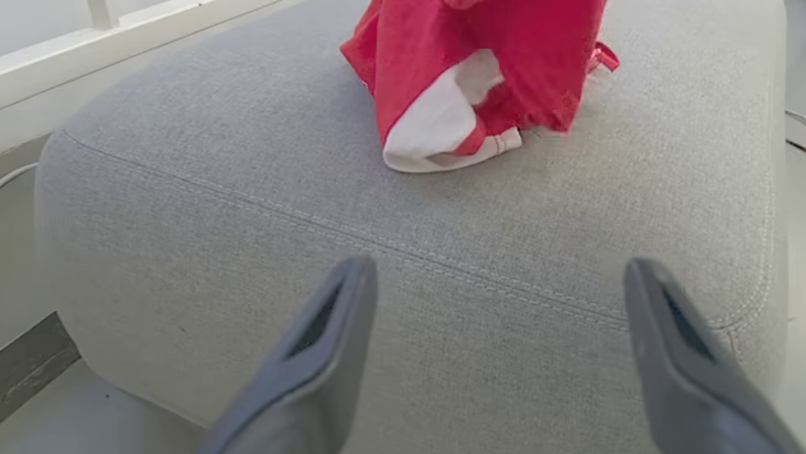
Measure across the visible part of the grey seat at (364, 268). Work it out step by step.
Physical size ≈ 51.4 cm
Endpoints: (43, 272), (786, 263)
Apparent size = √((786 - 43)² + (272 - 263)²) = 743 px
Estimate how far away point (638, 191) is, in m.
0.38
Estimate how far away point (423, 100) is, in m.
0.35
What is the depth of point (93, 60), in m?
0.71
